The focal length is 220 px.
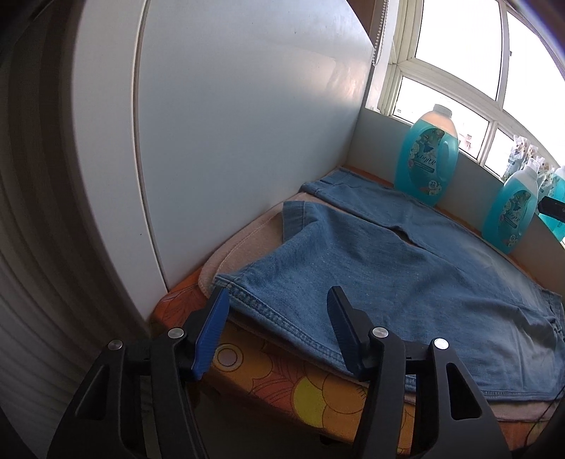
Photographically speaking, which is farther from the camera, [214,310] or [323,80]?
[323,80]

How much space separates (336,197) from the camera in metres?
0.401

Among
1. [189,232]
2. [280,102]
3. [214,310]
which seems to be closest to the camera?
[214,310]

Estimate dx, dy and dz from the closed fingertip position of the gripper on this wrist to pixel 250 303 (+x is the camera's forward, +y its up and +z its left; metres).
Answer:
(0.046, -0.022, 0.024)

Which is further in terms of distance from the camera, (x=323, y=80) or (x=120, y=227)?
(x=323, y=80)

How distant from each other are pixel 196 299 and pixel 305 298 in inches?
4.06

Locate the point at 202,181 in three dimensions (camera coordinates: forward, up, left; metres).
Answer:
(0.184, 0.049, 0.069)

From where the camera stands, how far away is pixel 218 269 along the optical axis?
0.217 meters

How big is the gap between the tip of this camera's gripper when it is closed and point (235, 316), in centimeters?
7.1

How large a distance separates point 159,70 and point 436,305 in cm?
35.0

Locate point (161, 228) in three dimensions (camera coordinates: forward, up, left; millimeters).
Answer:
(163, 6, 98)

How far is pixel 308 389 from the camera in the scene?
0.140 m

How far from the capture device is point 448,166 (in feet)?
1.398

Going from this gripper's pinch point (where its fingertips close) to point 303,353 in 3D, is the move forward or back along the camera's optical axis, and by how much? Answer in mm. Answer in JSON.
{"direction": "forward", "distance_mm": 30}

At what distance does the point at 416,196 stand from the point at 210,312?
59.8 cm

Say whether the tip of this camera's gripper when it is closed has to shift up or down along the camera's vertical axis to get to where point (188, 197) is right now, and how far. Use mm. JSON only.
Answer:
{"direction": "up", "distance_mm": 68}

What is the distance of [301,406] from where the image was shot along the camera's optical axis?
0.130 metres

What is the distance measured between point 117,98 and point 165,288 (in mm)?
170

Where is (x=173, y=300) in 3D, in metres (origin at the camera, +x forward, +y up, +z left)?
(0.184, -0.061, 0.100)

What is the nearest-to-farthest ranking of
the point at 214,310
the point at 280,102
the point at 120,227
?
the point at 214,310 → the point at 120,227 → the point at 280,102

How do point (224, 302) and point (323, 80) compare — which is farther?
point (323, 80)

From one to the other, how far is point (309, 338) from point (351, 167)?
1.940 feet

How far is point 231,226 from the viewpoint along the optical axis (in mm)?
259

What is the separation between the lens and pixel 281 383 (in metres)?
0.143

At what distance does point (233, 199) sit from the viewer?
23.9cm

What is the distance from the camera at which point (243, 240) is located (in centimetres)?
26.3

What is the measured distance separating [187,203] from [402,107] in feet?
4.690
